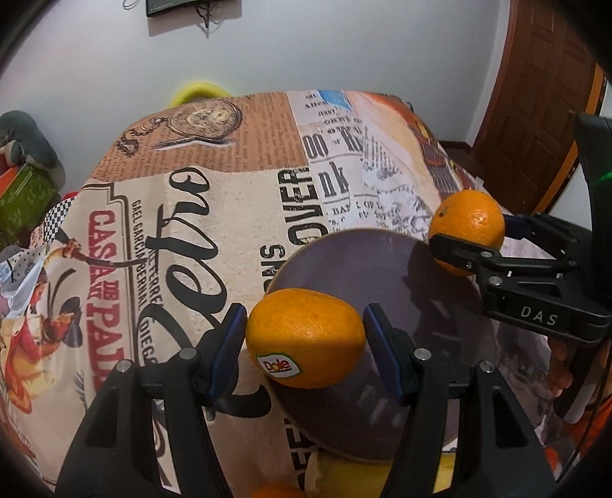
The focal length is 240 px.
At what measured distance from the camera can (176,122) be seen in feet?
0.968

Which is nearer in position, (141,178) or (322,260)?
(322,260)

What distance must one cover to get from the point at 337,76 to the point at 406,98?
51.9cm

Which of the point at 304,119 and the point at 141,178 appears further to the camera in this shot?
the point at 304,119

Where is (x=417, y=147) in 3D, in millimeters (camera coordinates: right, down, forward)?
(169, -152, 309)

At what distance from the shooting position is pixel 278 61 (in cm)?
84.2

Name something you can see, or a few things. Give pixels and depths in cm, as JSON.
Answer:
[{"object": "round dark purple plate", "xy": [383, 276], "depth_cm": 19.1}, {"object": "vintage newspaper-print cloth", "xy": [214, 238], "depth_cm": 21.7}, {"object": "Dole sticker", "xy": [279, 366], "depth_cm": 9.6}]

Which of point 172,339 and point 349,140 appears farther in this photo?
point 349,140

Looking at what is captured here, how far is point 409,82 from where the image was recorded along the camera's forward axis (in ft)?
3.563

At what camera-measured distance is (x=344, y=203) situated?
25.7cm

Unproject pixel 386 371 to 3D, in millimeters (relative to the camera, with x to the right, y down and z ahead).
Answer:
(30, 47, 76)

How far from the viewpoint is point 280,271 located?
175mm

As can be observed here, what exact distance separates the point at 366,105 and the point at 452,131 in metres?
1.721

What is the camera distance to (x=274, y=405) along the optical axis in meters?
0.130

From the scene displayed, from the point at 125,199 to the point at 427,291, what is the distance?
0.349 meters

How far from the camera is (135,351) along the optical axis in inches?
5.36

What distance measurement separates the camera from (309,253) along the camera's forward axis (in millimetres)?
190

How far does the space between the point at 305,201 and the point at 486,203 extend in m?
0.185
